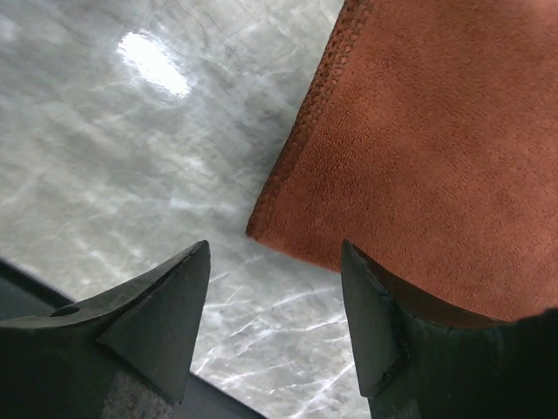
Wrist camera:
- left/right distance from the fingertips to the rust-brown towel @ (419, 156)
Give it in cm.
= 6.7 right
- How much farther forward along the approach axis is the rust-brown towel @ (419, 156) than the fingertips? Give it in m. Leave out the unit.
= 0.039
